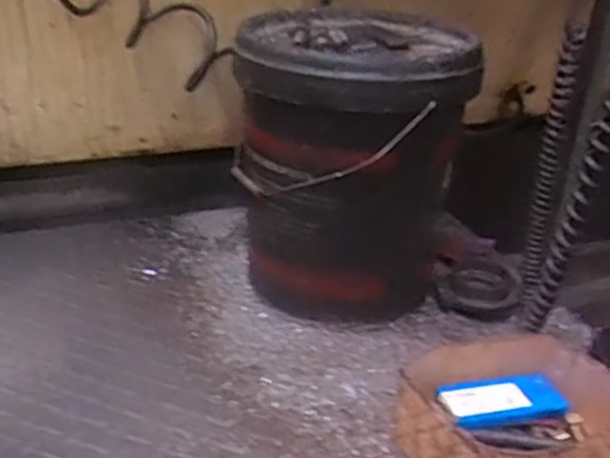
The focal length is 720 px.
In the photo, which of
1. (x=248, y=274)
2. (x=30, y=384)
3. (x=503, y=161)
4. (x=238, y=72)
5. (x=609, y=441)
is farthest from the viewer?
(x=503, y=161)

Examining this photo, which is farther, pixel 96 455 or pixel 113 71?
pixel 113 71

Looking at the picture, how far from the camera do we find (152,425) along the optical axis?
0.778 metres

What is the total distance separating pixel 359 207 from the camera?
0.883 metres

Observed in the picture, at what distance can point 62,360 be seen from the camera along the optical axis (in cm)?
87.0

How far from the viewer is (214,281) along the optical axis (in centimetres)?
105.3

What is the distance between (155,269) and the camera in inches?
42.61

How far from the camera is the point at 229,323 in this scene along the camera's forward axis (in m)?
0.956

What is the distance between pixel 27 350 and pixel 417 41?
0.639 metres

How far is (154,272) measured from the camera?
3.512 feet

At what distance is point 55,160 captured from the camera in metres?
1.166

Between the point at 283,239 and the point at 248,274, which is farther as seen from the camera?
the point at 248,274

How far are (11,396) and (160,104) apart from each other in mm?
522

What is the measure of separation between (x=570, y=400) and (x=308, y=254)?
34.7cm

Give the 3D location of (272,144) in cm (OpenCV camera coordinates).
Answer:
(-4.0, -10.3, 87.5)

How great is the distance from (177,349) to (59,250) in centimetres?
33.2

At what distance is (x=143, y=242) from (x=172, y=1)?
38.3 centimetres

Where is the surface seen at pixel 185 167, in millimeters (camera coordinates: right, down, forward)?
(-211, -109, 1269)

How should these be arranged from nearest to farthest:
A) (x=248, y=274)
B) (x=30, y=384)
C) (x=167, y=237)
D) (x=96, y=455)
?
(x=96, y=455) → (x=30, y=384) → (x=248, y=274) → (x=167, y=237)

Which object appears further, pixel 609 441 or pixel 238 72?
pixel 238 72

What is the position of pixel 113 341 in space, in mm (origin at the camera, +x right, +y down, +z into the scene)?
(-245, 144, 910)

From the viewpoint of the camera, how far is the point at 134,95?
1.121 meters

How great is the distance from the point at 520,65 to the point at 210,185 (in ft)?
2.001
